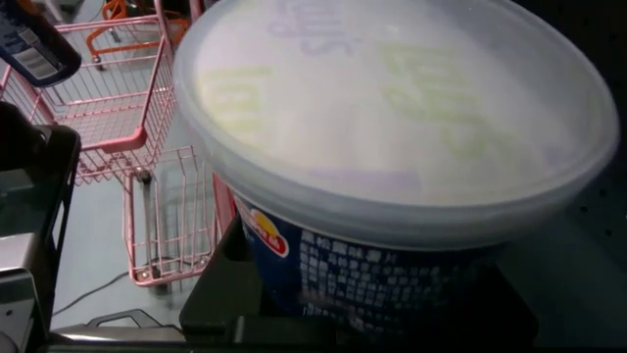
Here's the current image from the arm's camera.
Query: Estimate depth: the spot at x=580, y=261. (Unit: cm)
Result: 26cm, roughly.
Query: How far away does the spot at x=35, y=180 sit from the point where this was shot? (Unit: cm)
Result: About 44cm.
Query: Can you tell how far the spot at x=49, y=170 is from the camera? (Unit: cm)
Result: I'd say 46cm.
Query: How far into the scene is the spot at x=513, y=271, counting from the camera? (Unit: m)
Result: 0.26m from the camera.
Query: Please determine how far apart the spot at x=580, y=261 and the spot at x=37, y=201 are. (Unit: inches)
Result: About 24in.
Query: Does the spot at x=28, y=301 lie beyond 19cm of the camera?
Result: yes
